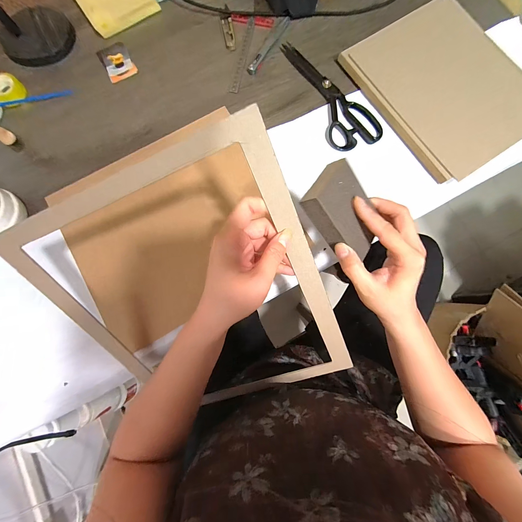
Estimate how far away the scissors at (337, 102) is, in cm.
43.7
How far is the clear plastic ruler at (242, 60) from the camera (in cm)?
45.0
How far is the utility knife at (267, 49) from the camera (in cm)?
45.5
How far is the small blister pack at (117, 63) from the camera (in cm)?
45.2
